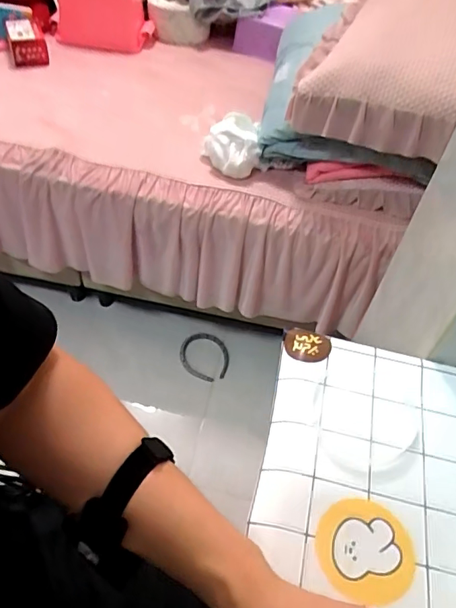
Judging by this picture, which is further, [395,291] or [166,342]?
[166,342]

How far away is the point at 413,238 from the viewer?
3.242ft

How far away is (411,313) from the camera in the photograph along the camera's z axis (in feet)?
3.73

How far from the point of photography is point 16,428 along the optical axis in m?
0.36

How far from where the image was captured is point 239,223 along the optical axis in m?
1.04

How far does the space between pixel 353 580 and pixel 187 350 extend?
1008mm

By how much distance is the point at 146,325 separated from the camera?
1432 millimetres

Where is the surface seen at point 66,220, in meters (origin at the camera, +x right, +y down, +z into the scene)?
(-0.369, -0.190, 1.115)

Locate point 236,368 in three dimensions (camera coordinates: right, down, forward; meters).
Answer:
(0.024, 0.185, 1.403)

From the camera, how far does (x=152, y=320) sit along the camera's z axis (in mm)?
1442

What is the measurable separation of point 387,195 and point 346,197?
11.6 cm

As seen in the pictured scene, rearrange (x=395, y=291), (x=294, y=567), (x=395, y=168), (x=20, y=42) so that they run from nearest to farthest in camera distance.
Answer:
1. (x=294, y=567)
2. (x=395, y=168)
3. (x=395, y=291)
4. (x=20, y=42)

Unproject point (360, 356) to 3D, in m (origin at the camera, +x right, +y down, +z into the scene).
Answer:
(0.140, 0.055, 0.514)

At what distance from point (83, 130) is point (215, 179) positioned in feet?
1.67

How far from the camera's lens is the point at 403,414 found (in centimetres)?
47.9

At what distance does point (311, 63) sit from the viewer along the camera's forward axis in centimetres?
111.3

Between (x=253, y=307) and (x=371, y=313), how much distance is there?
0.934 feet

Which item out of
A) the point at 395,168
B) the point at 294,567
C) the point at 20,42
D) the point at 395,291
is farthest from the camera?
the point at 20,42

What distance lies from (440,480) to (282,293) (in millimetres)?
798

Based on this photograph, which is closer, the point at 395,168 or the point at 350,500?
the point at 350,500

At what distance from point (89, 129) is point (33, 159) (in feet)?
1.21

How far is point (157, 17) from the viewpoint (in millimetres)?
1484

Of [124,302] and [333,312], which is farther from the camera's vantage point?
[124,302]
